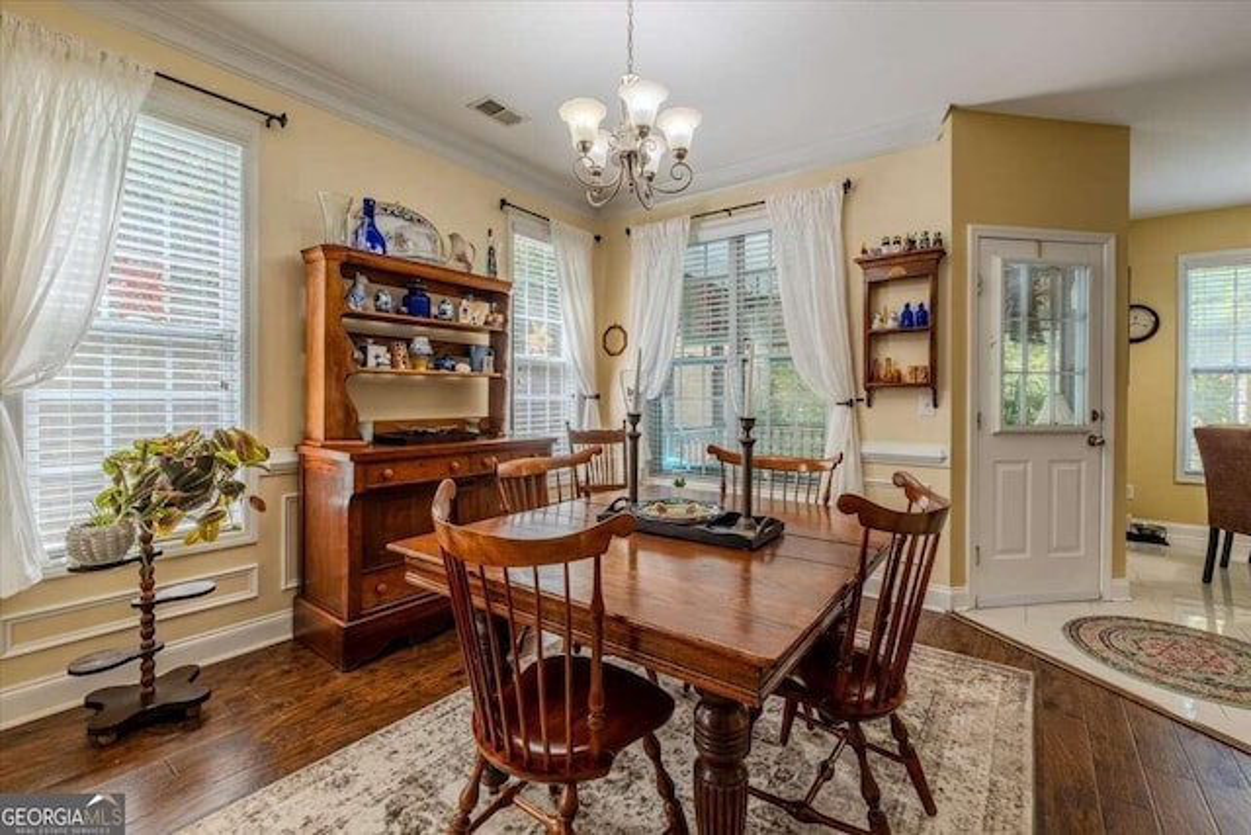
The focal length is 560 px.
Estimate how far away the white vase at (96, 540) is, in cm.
208.4
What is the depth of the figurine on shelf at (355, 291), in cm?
293.8
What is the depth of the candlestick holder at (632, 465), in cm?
219.9
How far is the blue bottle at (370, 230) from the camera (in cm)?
302.1
